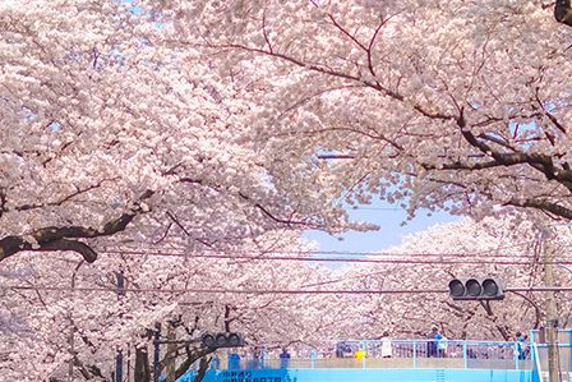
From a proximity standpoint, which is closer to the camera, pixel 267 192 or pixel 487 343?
pixel 267 192

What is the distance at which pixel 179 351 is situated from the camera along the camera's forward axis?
2362 inches

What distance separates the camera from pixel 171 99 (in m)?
29.2

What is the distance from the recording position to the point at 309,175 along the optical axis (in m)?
29.8

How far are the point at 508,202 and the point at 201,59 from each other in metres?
5.67

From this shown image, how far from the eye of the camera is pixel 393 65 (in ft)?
76.3

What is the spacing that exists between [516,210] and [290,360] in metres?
47.8

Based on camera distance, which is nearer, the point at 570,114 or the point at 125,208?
the point at 570,114

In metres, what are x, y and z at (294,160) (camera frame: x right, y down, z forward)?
(0.14, -0.53, 27.00)

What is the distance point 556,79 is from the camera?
23.4 metres

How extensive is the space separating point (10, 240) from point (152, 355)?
123 feet

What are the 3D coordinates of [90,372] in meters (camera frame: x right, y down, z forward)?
(-7.66, 7.09, 60.70)

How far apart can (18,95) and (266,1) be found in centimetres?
788

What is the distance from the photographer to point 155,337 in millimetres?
55370

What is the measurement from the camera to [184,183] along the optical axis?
30.6 m

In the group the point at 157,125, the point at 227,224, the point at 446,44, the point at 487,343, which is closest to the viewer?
the point at 446,44

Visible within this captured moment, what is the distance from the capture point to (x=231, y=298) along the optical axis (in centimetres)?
6042

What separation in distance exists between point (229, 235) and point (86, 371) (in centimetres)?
2722

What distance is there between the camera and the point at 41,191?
27.7m

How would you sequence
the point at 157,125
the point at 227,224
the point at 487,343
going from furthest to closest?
the point at 487,343
the point at 227,224
the point at 157,125

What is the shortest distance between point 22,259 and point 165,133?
27361 mm

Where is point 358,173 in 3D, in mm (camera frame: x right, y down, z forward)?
(1199, -296, 25935)

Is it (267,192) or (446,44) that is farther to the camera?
(267,192)
